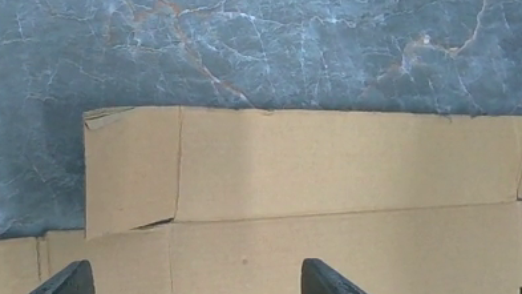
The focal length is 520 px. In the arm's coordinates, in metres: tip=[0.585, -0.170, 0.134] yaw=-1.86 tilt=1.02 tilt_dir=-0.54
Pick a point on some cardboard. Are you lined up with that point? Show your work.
Cardboard: at (450, 217)
Spot straight below the gripper: (106, 263)
Offset right in the image ≈ 0.227 m
Offset up in the image ≈ 0.026 m
Image right, in the arm's axes = (cos(yaw), sin(yaw)) = (cos(-1.86), sin(-1.86)) = (-0.285, -0.958)
Image up, in the arm's axes = (-sin(yaw), cos(yaw)) = (0.958, -0.285)
Move = offset right · image right + offset up · image up = 0.227 · (-0.285, -0.958) + 0.026 · (0.958, -0.285) = (-0.040, -0.225) m
Goal = tip + move = (0.585, -0.170) + (-0.040, -0.225) = (0.545, -0.395) m
Distance to move = √((-0.040)² + (-0.225)²) = 0.229 m
Lined up (within 0.02 m)? 0.229 ≥ 0.02, so no
